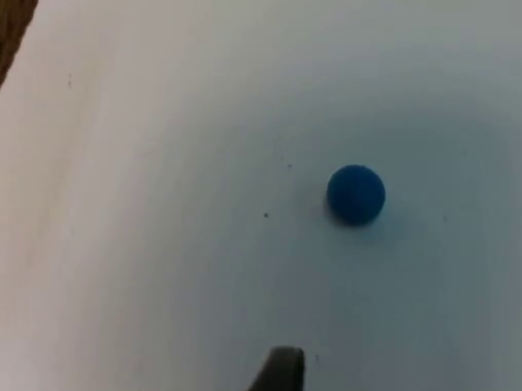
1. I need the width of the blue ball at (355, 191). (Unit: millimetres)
41 millimetres.
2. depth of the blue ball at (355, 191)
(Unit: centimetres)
44 centimetres.
